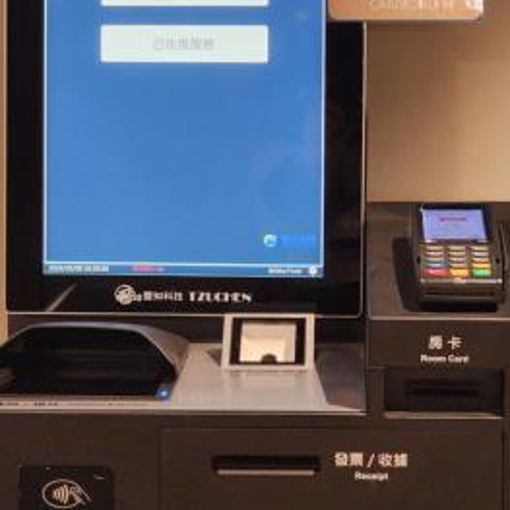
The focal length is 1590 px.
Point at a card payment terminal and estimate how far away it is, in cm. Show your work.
Location: (456, 255)
Endpoints: (437, 204), (476, 303)
Size in the image = sqrt((476 - 437)^2 + (303 - 204)^2) = 106 px
Physical size ≈ 9.8 cm
Distance = focal length * physical size / size in the image = 1590 * 9.8 / 106 = 147.0 cm
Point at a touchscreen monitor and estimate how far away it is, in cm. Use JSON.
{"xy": [183, 8], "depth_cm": 158.4}
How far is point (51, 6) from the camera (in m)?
1.583
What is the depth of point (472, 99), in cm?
176.6
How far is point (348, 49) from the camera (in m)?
1.569
